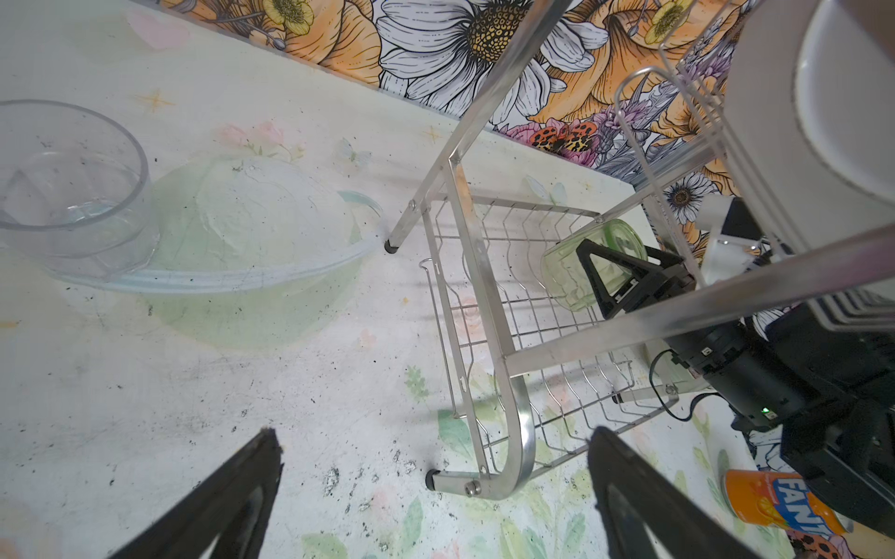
Determine if the pale green bowl @ (589, 270) is positioned left of the end effector. Answer: Nope.
Along the line the hand is pointing, how far ahead of the fingertips does the pale green bowl @ (589, 270) lie in inches? Roughly is fine. Answer: The pale green bowl @ (589, 270): 9 in.
